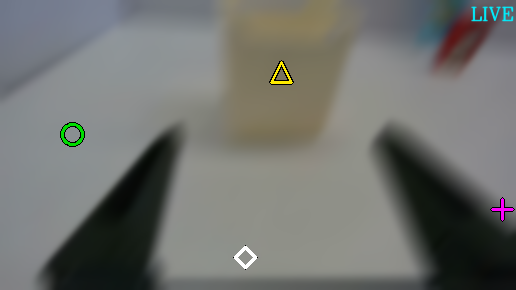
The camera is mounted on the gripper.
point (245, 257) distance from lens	7.2 inches
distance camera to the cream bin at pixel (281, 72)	8.9 inches
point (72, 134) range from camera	10.7 inches
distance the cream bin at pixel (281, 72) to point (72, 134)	8.9 inches
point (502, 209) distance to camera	9.0 inches
